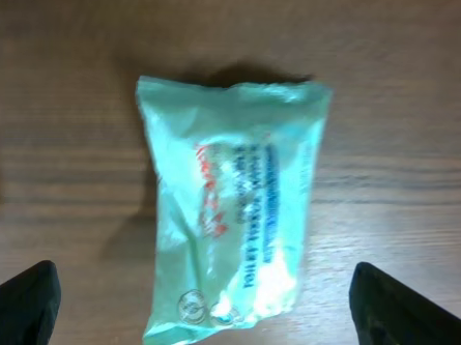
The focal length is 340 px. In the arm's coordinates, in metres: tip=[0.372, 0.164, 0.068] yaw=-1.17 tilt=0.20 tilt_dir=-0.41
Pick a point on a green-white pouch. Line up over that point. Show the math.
Green-white pouch: pixel (235, 136)
Going straight down, the gripper lands at: (184, 208)
Error right in the image ≈ 0.020 m
Error up in the image ≈ 0.032 m
Image right, in the arm's axes = (cos(yaw), sin(yaw)) = (cos(-1.17), sin(-1.17)) = (0.390, -0.921)
Image up, in the arm's axes = (-sin(yaw), cos(yaw)) = (0.921, 0.390)
Move = error right × image right + error up × image up = 0.020 × (0.390, -0.921) + 0.032 × (0.921, 0.390) = (0.037, -0.006) m
Goal = tip + move = (0.372, 0.164) + (0.037, -0.006) = (0.409, 0.158) m
Distance to move = √(0.037² + (-0.006)²) = 0.037 m
Lined up to begin with (within 0.02 m)? 0.037 ≥ 0.02, so no
